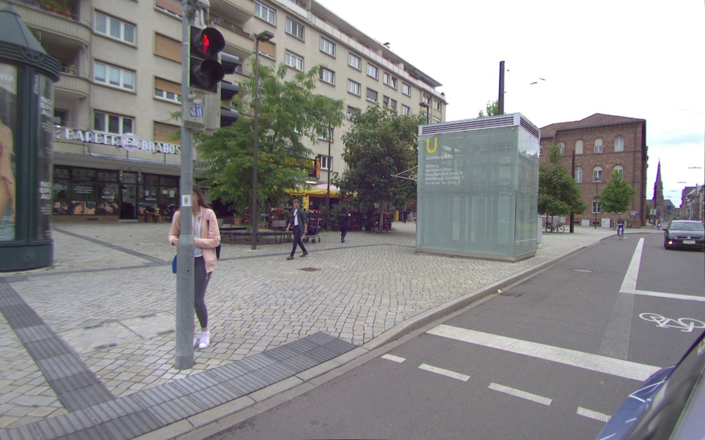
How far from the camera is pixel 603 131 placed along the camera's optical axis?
6098 centimetres

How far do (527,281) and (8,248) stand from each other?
11.0m

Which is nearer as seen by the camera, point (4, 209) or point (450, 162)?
point (4, 209)

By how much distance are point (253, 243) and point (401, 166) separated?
37.1ft

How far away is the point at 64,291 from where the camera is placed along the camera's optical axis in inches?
237

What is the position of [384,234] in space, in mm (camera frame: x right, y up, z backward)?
(2233, -1063, -21996)

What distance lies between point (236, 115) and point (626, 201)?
189ft

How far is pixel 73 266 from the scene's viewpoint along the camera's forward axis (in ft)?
26.6

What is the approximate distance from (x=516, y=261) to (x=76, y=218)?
2237 cm

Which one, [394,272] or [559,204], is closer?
[394,272]

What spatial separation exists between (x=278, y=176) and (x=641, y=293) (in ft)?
34.8

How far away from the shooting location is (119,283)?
674 centimetres

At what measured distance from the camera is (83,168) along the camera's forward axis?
20617 millimetres

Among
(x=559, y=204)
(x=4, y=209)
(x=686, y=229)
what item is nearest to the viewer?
(x=4, y=209)

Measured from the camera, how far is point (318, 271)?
9.13 meters

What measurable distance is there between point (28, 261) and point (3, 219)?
0.93 m

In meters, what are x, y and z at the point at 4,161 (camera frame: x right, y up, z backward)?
(-6.83, 1.05, -7.25)

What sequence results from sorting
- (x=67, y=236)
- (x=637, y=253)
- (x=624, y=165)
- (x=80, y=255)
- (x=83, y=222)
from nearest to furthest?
1. (x=80, y=255)
2. (x=67, y=236)
3. (x=637, y=253)
4. (x=83, y=222)
5. (x=624, y=165)

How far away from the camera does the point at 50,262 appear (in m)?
8.02

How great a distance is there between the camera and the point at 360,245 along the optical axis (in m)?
14.9

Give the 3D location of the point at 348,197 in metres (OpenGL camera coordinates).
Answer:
(0.06, 1.17, -24.65)

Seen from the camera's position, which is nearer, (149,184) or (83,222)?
(83,222)

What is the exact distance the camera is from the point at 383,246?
15.2 metres
